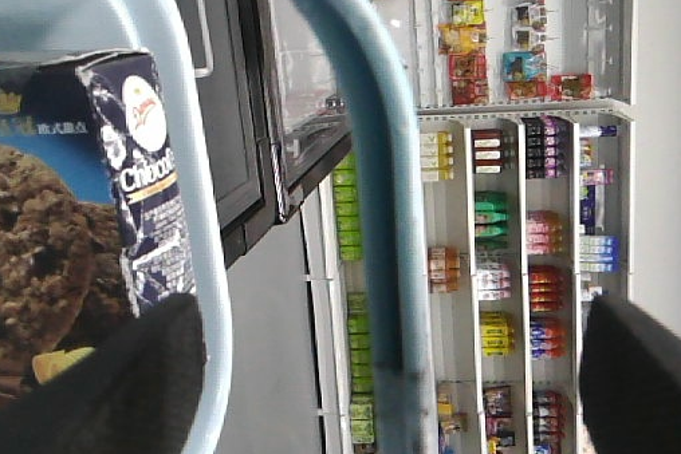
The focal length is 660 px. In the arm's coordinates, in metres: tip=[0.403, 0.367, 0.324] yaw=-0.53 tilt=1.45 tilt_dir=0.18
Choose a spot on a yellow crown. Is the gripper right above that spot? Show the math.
Yellow crown: pixel (10, 103)
Spot straight below the gripper: left of the image
Gap right in the image ~ 0.027 m
Gap up in the image ~ 0.066 m
Image right, in the arm's axes = (cos(yaw), sin(yaw)) = (cos(-0.53), sin(-0.53)) = (0.863, -0.506)
Image up, in the arm's axes = (-sin(yaw), cos(yaw)) = (0.506, 0.863)
Move = gap right * image right + gap up * image up = 0.027 * (0.863, -0.506) + 0.066 * (0.506, 0.863) = (0.057, 0.043) m
Goal = tip + move = (0.403, 0.367) + (0.057, 0.043) = (0.460, 0.410) m
Length of the move = sqrt(0.057**2 + 0.043**2) = 0.071 m
Lined up (within 0.02 m)? 0.071 >= 0.02, so no
